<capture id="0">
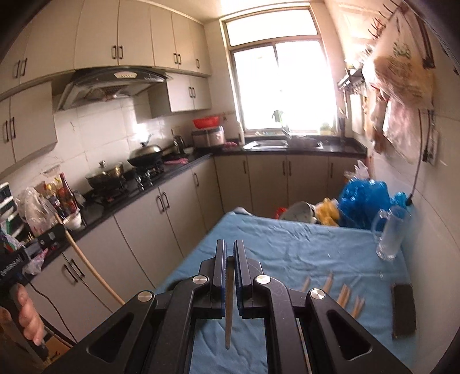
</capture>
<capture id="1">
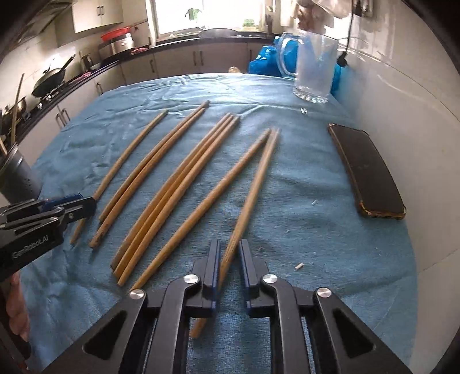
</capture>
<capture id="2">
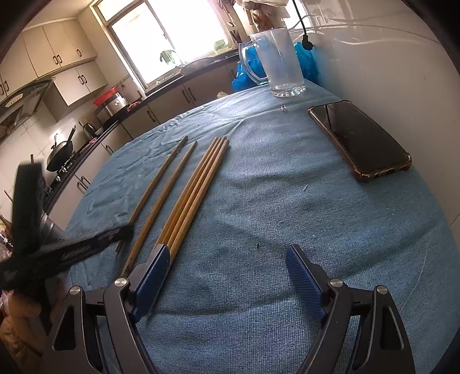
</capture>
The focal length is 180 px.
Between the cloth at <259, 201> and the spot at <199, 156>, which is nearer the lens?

the cloth at <259, 201>

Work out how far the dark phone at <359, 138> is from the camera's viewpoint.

approx. 15.0 cm

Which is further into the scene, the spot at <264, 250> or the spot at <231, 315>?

the spot at <264, 250>

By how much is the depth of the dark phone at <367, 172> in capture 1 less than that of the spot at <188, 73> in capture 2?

103.4 cm

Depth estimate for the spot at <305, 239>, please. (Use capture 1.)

approx. 13.2 cm

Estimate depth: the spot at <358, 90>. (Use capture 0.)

approx. 96.2 cm

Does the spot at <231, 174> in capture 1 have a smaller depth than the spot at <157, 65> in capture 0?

yes

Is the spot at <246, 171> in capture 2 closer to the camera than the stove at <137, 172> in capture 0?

yes

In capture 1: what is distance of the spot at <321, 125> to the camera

approx. 23.1 cm

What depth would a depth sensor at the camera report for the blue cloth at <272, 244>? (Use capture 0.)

approx. 54.2 cm

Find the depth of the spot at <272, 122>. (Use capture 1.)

approx. 23.0 cm

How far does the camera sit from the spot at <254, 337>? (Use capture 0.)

approx. 28.5 cm

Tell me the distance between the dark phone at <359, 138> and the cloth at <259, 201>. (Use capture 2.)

approx. 14.1 cm

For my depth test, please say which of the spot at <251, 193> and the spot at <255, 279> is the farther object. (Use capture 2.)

the spot at <251, 193>

